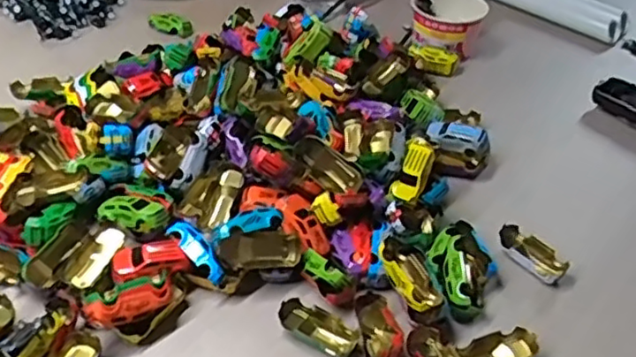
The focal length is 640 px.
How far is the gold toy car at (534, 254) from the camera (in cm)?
57.2
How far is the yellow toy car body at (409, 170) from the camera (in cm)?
59.0
